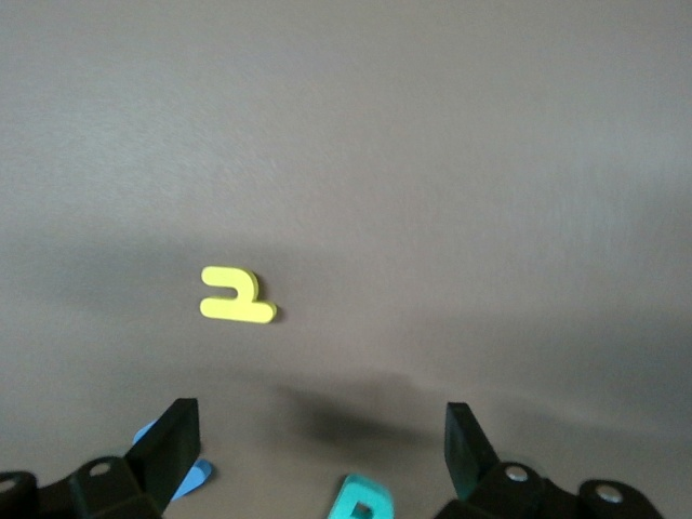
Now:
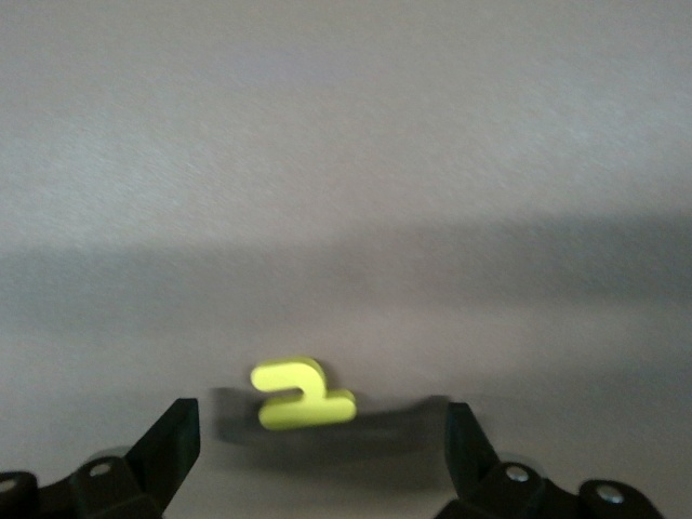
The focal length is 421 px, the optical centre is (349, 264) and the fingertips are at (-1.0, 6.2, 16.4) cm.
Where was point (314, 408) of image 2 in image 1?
[242, 306]
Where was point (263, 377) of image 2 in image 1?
[210, 274]
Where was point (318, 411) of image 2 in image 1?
[245, 310]
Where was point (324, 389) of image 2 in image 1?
[254, 296]
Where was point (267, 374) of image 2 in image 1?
[214, 272]
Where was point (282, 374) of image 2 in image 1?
[225, 275]
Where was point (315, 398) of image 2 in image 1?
[245, 299]
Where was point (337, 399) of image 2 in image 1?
[262, 305]
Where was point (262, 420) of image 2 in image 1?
[201, 306]
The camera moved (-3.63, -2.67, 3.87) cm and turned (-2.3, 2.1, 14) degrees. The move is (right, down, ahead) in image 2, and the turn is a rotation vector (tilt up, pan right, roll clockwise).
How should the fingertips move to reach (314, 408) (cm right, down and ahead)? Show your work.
Same point in image 1: (242, 306)
Lens distortion: small
Without the rotation = (242, 306) rotated by (2.3, -2.1, -14) degrees = (237, 316)
Shift in y = 316 - 408 = -92 px
Pixels from centre = 316 - 264 = 52 px
Depth = (focal length * move down - pixels from centre * move ahead) / shift = (421 * (-2.67) - 52 * 3.87) / (-92) = (-1124.07 - 201.24) / (-92) = -1325.31 / (-92) = 14.4 cm
Right of the camera = (x - centre x) * depth / focal length = (314 - 349) * 14.4 / 421 = -1.2 cm
Down from the camera = (y - centre y) * depth / focal length = (408 - 264) * 14.4 / 421 = 4.9 cm
From the fingertips = (right, down, depth) - fingertips = (-1.2, 4.9, 14.4) - (-1.0, 6.2, 16.4) = (-0.2, -1.3, -2.0) cm
Between the fingers? maybe
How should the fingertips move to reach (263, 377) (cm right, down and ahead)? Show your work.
Same point in image 1: (210, 274)
Lens distortion: small
Without the rotation = (210, 274) rotated by (2.3, -2.1, -14) degrees = (198, 293)
Shift in y = 293 - 377 = -84 px
Pixels from centre = 293 - 264 = 29 px
Depth = (focal length * move down - pixels from centre * move ahead) / shift = (421 * (-2.67) - 29 * 3.87) / (-84) = (-1124.07 - 112.23) / (-84) = -1236.3 / (-84) = 14.7 cm
Right of the camera = (x - centre x) * depth / focal length = (263 - 349) * 14.7 / 421 = -3.0 cm
Down from the camera = (y - centre y) * depth / focal length = (377 - 264) * 14.7 / 421 = 3.9 cm
From the fingertips = (right, down, depth) - fingertips = (-3.0, 3.9, 14.7) - (-1.0, 6.2, 16.4) = (-2.0, -2.3, -1.7) cm
Between the fingers? no
